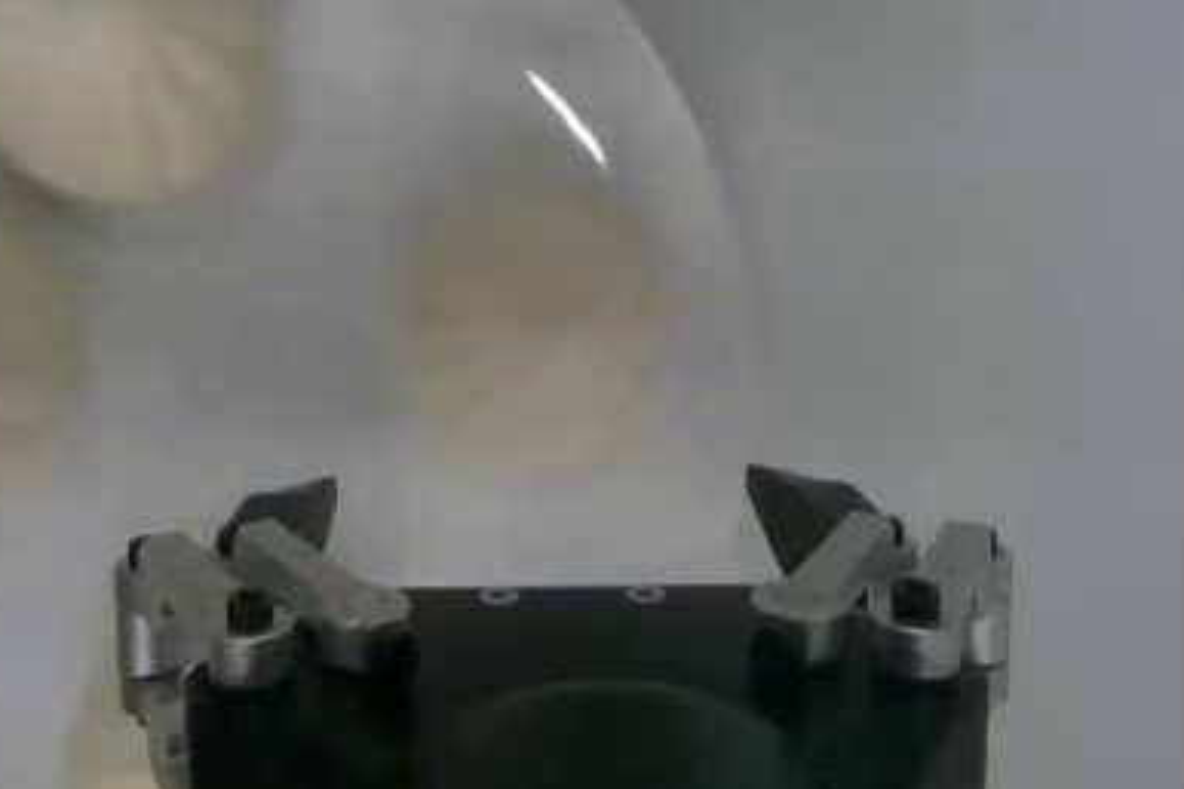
Query: I'm wondering whether the baozi is less wide than 0.12 m.
Result: yes
Query: Let me know the depth of the baozi. (in m)
Result: 0.306 m, roughly.
